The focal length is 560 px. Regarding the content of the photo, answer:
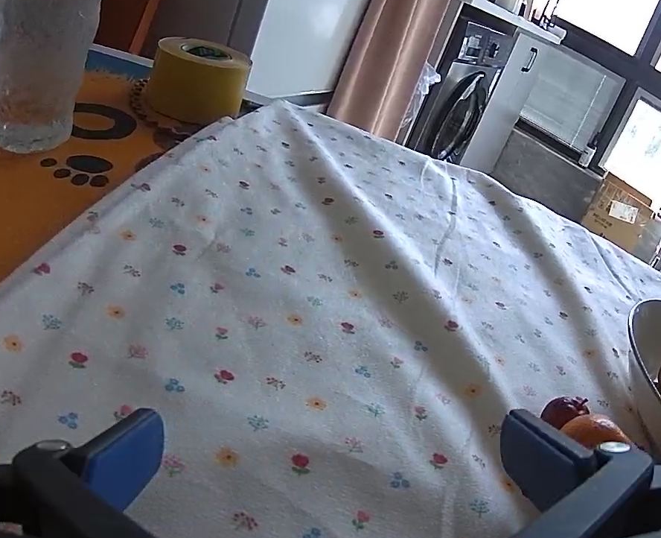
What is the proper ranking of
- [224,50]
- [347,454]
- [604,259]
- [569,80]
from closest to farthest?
[347,454] → [224,50] → [604,259] → [569,80]

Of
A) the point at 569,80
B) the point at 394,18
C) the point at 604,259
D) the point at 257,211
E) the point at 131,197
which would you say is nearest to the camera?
the point at 131,197

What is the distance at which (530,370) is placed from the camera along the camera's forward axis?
11.20 inches

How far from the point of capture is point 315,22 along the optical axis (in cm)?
99.1

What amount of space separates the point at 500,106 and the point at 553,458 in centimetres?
242.8

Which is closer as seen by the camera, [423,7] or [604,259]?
[604,259]

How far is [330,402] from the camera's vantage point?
8.41 inches

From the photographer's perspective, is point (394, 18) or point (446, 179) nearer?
point (446, 179)

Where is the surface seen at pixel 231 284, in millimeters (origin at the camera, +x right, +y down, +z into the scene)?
(-45, 7, 253)

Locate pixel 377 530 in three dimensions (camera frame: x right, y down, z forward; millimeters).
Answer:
(16, 88, 172)

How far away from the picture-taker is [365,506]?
17.9 centimetres

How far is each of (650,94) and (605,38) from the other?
0.37m

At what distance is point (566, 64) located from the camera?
255.3cm

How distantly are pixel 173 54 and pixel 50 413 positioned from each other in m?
0.31

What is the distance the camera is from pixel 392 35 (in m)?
1.14

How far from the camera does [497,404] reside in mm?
241

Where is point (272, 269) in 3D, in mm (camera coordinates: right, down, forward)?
(-29, 0, 276)

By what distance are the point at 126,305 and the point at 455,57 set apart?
1559 millimetres

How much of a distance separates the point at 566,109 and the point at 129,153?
2.78 meters

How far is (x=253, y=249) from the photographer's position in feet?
0.93

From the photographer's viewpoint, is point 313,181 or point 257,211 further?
point 313,181

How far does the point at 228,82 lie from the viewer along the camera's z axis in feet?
1.32

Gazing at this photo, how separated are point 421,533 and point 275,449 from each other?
0.195 ft
